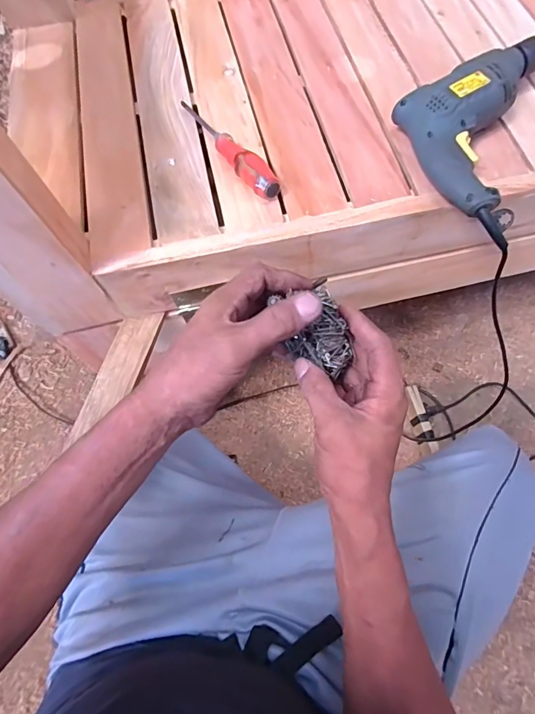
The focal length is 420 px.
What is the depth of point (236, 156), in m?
0.521
